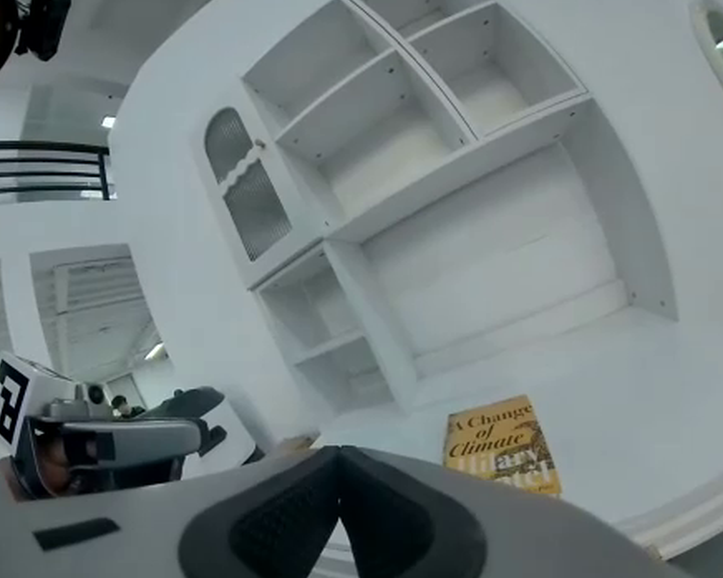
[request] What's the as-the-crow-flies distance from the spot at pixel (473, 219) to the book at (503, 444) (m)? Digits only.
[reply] 0.602
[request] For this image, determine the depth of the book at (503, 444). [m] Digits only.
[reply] 0.317
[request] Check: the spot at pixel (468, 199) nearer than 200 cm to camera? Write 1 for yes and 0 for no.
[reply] 1
